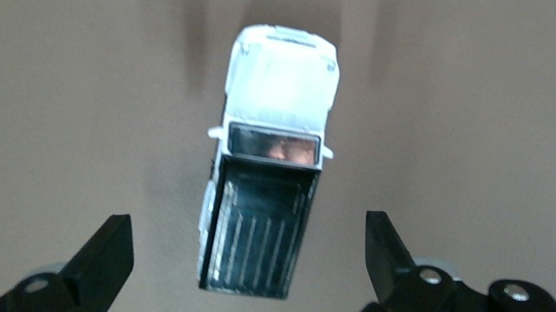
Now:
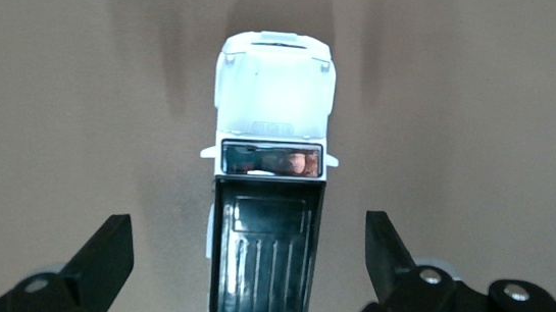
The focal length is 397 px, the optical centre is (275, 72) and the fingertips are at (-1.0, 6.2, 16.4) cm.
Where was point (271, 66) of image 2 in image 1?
[282, 60]
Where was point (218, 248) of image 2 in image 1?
[215, 220]
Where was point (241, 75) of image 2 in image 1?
[254, 65]
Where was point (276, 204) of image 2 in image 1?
[273, 185]
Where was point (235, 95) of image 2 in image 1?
[246, 83]
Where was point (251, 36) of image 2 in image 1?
[266, 29]
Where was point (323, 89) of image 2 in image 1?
[327, 85]
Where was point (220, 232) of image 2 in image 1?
[219, 207]
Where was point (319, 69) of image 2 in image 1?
[326, 68]
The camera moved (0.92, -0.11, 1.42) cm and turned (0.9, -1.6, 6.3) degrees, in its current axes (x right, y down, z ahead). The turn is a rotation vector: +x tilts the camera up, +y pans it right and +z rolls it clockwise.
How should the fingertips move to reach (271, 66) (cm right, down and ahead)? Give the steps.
In image 1: (282, 60)
Lens distortion: small
Without the rotation = (282, 60) rotated by (-0.9, 1.6, -6.3) degrees = (292, 65)
Parallax in x = 292 - 271 = 21 px
Pixels from centre = 292 - 275 = 17 px
Depth = (focal length * move right - pixels from centre * move ahead) / parallax = (397 * 0.92 - 17 * 1.42) / 21 = (365.24 - 24.14) / 21 = 341.1 / 21 = 16.2 cm
Right of the camera = (x - centre x) * depth / focal length = (271 - 275) * 16.2 / 397 = -0.2 cm
Down from the camera = (y - centre y) * depth / focal length = (66 - 72) * 16.2 / 397 = -0.2 cm
Offset = (right, down, depth) - fingertips = (-0.2, -0.2, 16.2) - (-1.0, 6.2, 16.4) = (0.8, -6.4, -0.2) cm
Between the fingers? no
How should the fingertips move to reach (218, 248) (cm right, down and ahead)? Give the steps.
In image 1: (215, 220)
Lens distortion: small
Without the rotation = (215, 220) rotated by (-0.9, 1.6, -6.3) degrees = (243, 232)
Parallax in x = 243 - 218 = 25 px
Pixels from centre = 243 - 275 = -32 px
Depth = (focal length * move right - pixels from centre * move ahead) / parallax = (397 * 0.92 - (-32) * 1.42) / 25 = (365.24 - (-45.44)) / 25 = 410.68 / 25 = 16.4 cm
Right of the camera = (x - centre x) * depth / focal length = (218 - 275) * 16.4 / 397 = -2.4 cm
Down from the camera = (y - centre y) * depth / focal length = (248 - 72) * 16.4 / 397 = 7.3 cm
Offset = (right, down, depth) - fingertips = (-2.4, 7.3, 16.4) - (-1.0, 6.2, 16.4) = (-1.4, 1.1, 0.0) cm
Between the fingers? maybe
